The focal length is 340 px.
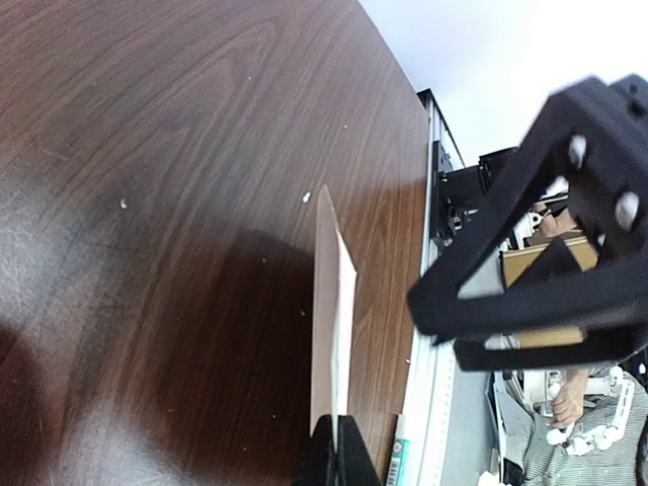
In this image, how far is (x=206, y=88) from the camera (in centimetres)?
16.7

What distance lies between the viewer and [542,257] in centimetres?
14.1

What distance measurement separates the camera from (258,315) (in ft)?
0.572

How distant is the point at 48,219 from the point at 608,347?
22.7cm

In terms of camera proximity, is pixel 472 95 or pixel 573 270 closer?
pixel 573 270

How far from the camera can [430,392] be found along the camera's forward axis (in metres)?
0.337

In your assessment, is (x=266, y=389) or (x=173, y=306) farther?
(x=266, y=389)

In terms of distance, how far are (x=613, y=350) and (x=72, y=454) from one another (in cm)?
21.5

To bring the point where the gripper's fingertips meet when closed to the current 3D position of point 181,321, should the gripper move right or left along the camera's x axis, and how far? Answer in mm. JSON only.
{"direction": "left", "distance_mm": 67}

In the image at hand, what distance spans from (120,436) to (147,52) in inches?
7.00

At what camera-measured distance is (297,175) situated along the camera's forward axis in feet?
0.722

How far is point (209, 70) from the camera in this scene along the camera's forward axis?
170 millimetres

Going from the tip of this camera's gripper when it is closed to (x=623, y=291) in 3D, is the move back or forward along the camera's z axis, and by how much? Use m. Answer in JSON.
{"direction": "back", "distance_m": 0.040}

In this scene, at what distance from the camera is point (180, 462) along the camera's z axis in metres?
0.119

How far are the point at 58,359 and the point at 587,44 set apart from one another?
2.347 feet

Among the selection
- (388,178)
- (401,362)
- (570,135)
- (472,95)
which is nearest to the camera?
(570,135)

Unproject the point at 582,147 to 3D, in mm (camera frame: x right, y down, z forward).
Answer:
(63, -27, 67)

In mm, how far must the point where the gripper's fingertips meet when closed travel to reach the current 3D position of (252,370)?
83

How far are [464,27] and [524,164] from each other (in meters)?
0.521

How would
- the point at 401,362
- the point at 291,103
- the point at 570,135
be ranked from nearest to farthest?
1. the point at 570,135
2. the point at 291,103
3. the point at 401,362

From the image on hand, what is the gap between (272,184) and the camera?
0.656ft

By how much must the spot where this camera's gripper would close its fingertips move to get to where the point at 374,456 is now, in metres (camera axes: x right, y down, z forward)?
(0.032, 0.108, 0.143)

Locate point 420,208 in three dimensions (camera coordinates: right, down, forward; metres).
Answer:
(0.107, -0.055, 0.404)

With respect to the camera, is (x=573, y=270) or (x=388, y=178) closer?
(x=573, y=270)

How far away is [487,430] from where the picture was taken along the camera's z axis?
533 mm

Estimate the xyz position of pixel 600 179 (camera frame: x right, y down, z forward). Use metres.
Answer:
(0.064, -0.018, 0.063)

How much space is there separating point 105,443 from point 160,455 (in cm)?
2.5
